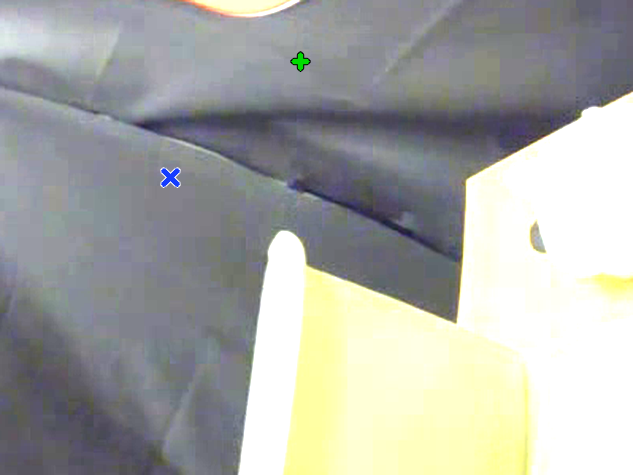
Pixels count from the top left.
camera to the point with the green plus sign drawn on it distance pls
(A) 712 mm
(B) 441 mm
(A)

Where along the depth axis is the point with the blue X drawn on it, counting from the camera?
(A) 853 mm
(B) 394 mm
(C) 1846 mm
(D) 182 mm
(A)

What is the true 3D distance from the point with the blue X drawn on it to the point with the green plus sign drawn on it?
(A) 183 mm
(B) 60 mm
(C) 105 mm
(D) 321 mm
(D)

